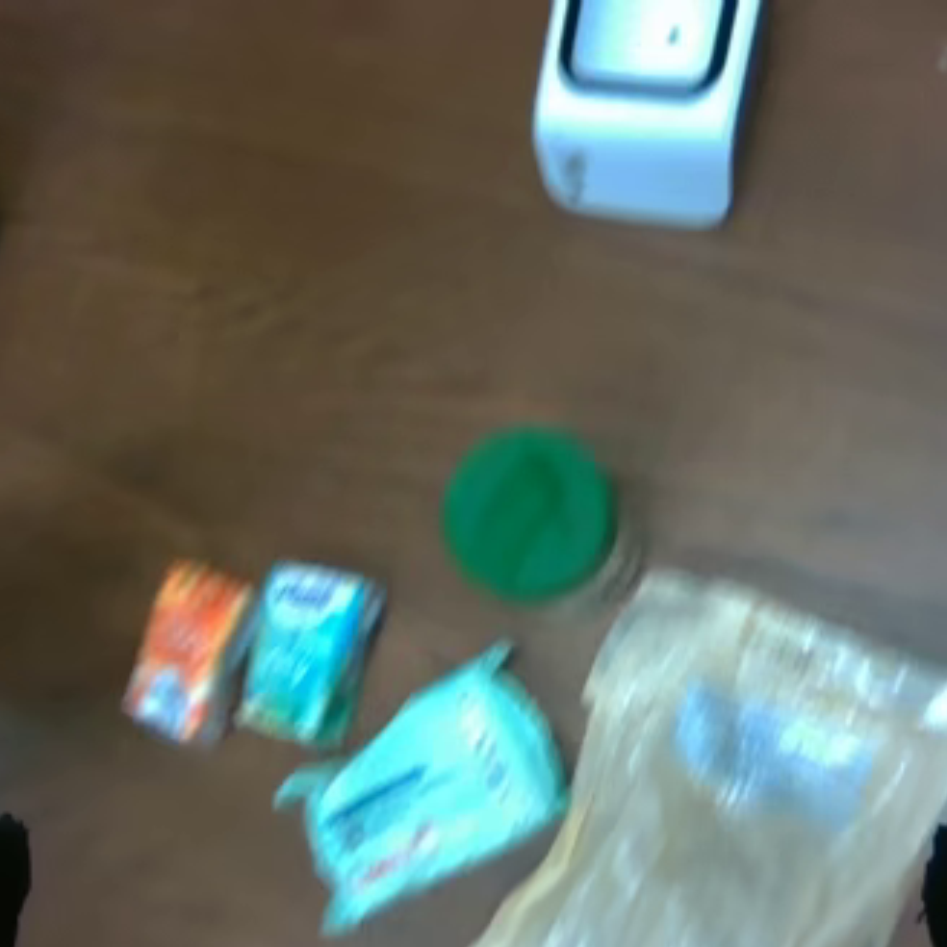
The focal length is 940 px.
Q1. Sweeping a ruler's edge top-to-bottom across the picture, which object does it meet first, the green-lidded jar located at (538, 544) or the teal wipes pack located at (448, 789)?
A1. The green-lidded jar

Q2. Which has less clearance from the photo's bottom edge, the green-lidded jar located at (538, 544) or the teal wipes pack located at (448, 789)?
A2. The teal wipes pack

